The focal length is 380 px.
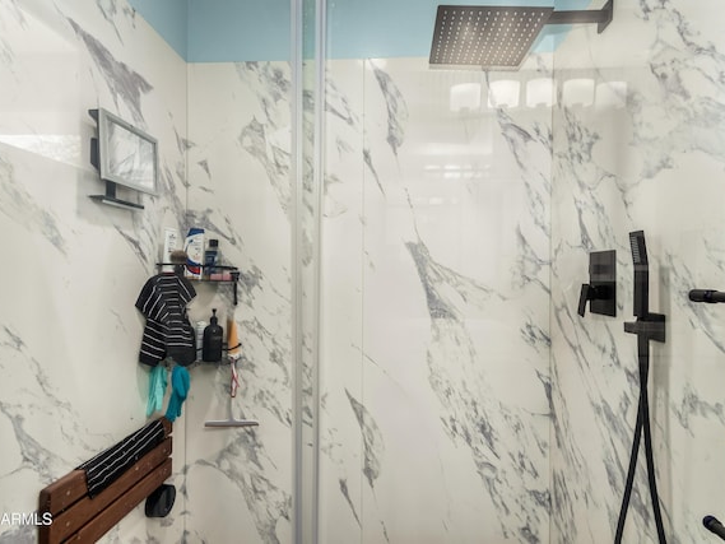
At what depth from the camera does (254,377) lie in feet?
3.57

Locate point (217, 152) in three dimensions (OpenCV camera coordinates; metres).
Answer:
(-0.39, -0.32, 1.04)

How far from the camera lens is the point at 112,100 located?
101 centimetres

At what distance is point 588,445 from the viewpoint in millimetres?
1000

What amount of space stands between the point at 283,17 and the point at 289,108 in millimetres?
238

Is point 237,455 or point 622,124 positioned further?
point 237,455

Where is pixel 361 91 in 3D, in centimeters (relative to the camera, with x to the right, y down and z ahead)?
(0, -53, 113)

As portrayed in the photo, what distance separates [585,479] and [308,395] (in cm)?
78

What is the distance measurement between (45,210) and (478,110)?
3.65 feet

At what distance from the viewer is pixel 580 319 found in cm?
102

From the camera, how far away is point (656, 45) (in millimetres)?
768

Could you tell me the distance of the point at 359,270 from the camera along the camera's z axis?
116cm

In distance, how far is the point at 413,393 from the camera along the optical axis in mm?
1150

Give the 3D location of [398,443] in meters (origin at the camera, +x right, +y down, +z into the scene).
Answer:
(0.11, 0.52, 1.16)

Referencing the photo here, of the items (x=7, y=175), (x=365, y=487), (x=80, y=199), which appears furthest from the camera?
(x=365, y=487)

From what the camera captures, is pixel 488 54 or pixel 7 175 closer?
pixel 7 175

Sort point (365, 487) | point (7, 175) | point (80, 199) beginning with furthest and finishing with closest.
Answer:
point (365, 487) > point (80, 199) > point (7, 175)

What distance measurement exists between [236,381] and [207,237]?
1.34ft

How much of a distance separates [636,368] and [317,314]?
2.66 feet

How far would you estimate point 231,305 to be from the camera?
1065 mm

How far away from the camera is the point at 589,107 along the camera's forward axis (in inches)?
38.8

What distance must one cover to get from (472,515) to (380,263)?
78 centimetres
